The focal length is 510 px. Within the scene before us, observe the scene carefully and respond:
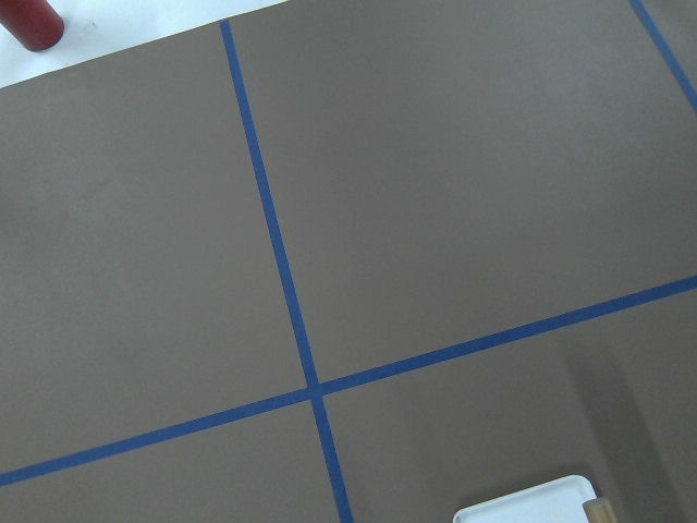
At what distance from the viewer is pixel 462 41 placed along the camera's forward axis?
1.646 ft

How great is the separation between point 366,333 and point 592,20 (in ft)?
1.244

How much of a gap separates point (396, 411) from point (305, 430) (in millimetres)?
75

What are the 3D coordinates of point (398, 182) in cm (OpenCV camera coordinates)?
(4.5, -7.5, 46.4)

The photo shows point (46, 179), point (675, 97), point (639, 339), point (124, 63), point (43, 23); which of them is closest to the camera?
point (639, 339)

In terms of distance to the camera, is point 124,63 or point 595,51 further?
point 124,63

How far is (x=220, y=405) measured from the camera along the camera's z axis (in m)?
0.420

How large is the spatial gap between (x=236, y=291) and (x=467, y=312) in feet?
0.658

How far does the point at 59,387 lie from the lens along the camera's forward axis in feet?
1.439

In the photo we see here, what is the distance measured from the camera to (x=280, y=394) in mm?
418

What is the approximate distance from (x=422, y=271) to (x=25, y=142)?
1.392 feet

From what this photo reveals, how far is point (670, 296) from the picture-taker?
0.410 meters

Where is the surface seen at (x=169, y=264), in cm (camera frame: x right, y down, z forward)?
(-16.4, 0.0, 46.2)

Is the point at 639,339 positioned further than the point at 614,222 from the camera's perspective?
No

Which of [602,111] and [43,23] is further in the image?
[43,23]

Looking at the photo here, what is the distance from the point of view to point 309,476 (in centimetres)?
39.8

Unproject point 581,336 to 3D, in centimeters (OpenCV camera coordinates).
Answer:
(18.7, 5.8, 40.8)

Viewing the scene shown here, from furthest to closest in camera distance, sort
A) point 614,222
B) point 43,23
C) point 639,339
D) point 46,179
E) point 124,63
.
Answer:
point 43,23
point 124,63
point 46,179
point 614,222
point 639,339

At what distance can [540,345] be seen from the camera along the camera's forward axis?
0.409 metres

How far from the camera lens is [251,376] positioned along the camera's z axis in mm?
425

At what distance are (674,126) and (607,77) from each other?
75mm

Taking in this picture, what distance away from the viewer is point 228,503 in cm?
39.8

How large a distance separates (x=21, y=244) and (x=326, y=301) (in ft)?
0.990
